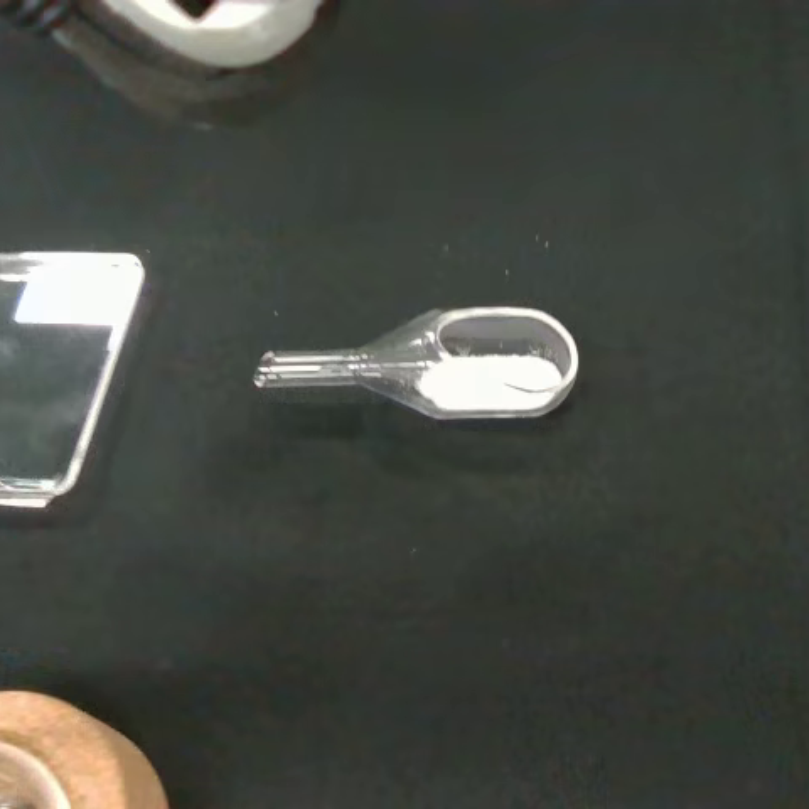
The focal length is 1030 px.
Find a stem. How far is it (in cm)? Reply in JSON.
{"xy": [309, 369], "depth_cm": 34.0}
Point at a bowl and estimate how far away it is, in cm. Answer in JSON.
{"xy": [503, 358], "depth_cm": 33.7}
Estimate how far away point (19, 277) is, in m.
0.387
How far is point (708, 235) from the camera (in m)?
0.370
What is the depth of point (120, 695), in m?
0.301
